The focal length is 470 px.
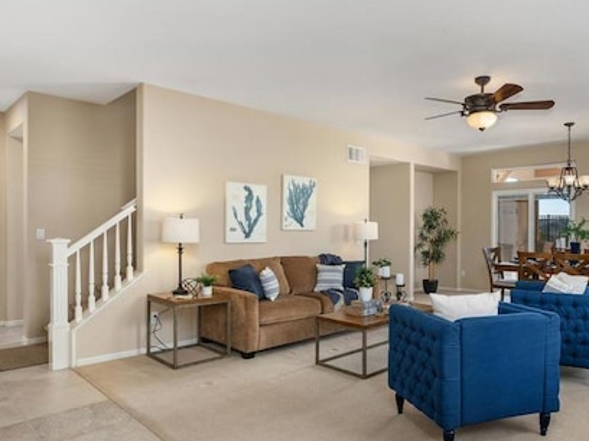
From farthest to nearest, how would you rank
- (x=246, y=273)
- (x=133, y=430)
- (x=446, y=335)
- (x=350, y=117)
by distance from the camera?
(x=350, y=117) → (x=246, y=273) → (x=133, y=430) → (x=446, y=335)

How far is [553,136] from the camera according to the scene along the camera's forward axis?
6.95 metres

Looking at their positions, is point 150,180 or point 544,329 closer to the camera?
point 544,329

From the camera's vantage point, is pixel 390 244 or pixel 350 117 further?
pixel 390 244

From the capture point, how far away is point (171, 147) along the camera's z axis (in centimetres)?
519

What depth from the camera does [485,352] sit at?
100 inches

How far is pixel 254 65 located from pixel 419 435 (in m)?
3.34

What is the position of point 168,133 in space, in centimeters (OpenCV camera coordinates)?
(-130, -91, 518)

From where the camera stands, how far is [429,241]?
894 cm

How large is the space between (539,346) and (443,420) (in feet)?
2.46

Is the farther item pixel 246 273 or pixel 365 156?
pixel 365 156

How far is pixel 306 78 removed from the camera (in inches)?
184

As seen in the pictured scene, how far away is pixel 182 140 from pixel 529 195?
6104 mm

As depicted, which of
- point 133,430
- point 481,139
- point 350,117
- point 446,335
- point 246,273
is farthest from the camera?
point 481,139

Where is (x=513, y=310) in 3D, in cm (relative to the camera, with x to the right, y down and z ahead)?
(148, 61, 302)

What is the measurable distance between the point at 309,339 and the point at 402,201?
393 cm

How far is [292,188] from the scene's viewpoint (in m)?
6.19

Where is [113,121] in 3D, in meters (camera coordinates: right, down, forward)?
(-2.13, -1.17, 5.99)

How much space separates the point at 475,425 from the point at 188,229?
3.16 m

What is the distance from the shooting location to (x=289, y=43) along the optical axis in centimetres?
385

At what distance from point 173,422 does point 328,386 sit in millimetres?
1205

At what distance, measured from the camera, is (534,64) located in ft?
13.2

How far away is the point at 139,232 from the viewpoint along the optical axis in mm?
5034
